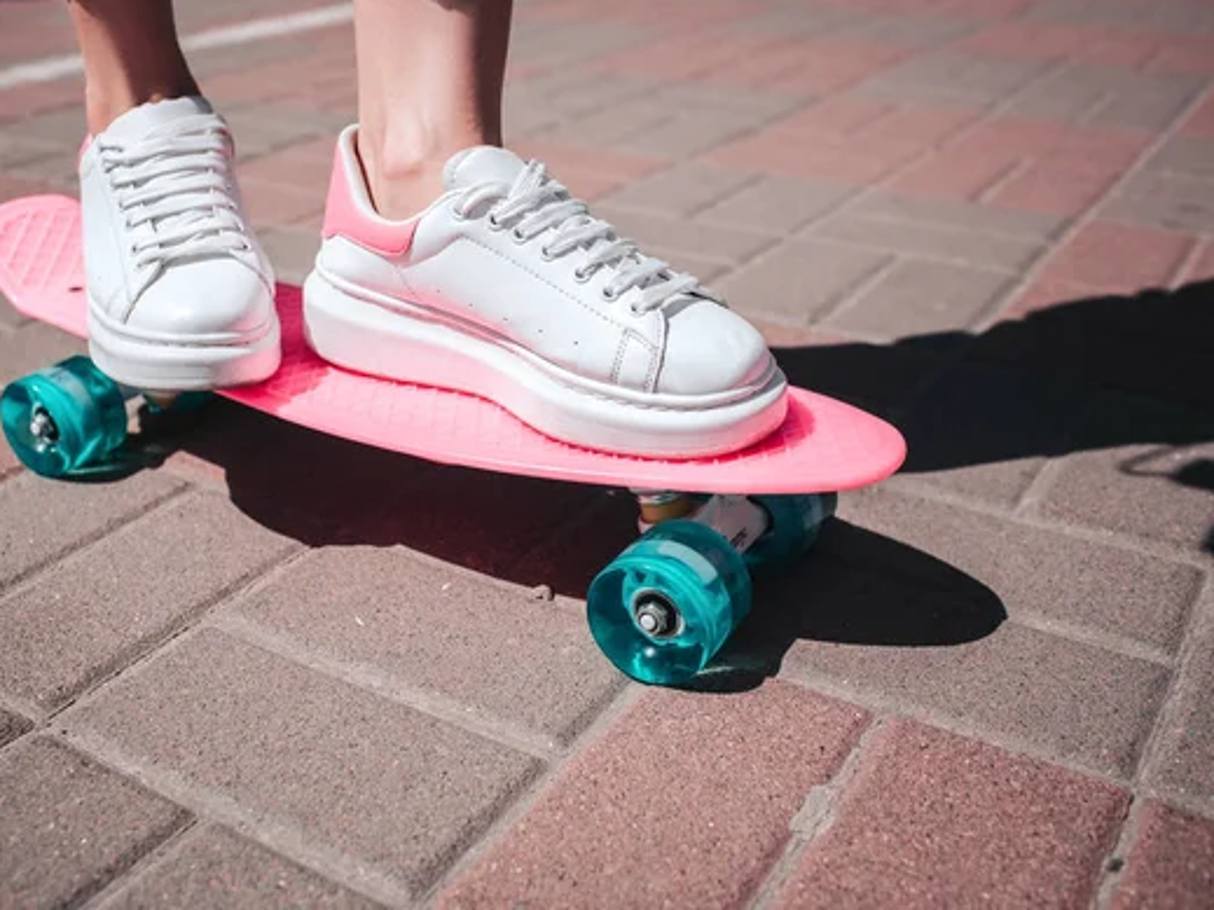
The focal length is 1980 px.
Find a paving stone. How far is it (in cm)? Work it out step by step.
Position in the image: (309, 756)
Edge pixels: (108, 686), (497, 812)
Size in pixels = √((497 − 108)² + (812 − 686)²) = 409 px
True size ≈ 19.4 cm
Depth = focal length × true size / size in pixels = 1980 × 19.4 / 409 = 93.9 cm
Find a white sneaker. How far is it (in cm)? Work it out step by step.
Position in the image: (534, 312)
Edge pixels: (323, 232), (782, 410)
Size in pixels = √((782 − 323)² + (410 − 232)²) = 492 px
True size ≈ 26.0 cm
Depth = focal length × true size / size in pixels = 1980 × 26.0 / 492 = 104.6 cm
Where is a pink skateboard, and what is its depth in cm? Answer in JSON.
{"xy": [466, 429], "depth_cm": 105.2}
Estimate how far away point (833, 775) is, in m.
0.933
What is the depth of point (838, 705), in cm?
97.8
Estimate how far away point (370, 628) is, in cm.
103.0
